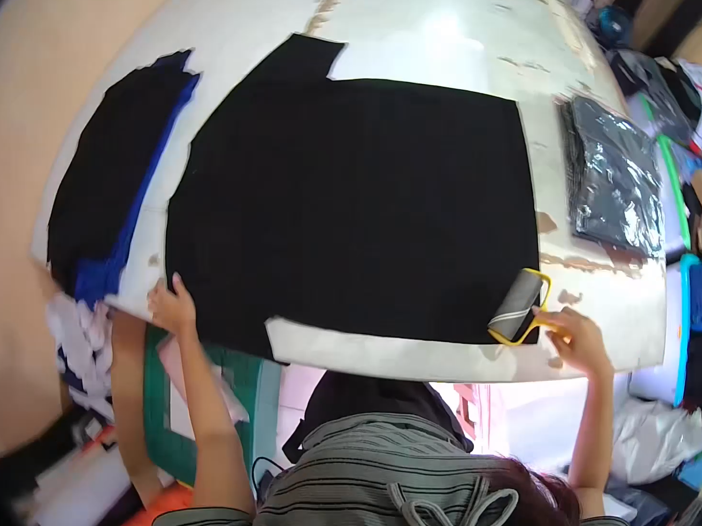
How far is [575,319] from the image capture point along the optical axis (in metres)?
0.299

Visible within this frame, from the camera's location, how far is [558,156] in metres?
0.477

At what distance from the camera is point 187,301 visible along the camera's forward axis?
451 millimetres

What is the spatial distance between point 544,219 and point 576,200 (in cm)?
8.4

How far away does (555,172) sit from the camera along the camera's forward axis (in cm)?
47.3

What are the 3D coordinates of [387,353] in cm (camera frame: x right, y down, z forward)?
(5.3, 13.9, 43.5)

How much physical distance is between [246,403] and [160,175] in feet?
2.196

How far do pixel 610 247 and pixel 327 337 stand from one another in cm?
58.3

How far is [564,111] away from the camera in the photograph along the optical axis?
480 millimetres

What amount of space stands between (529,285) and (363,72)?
1.766 ft

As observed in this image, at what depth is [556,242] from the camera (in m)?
0.450

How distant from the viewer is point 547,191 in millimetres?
467

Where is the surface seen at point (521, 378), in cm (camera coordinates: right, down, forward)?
(28.2, 20.2, 41.5)

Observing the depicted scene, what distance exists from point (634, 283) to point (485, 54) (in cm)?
67.1

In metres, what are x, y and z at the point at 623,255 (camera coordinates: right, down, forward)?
(0.573, -0.007, 0.430)

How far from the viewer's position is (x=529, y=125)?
1.646 feet

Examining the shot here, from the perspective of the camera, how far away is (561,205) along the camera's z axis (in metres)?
0.458
